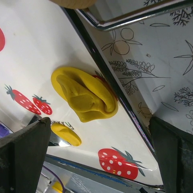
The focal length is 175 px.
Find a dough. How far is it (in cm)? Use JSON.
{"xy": [85, 94], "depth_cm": 13.5}
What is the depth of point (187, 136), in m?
0.10
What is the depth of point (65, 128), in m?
0.25
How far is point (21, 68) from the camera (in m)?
0.19
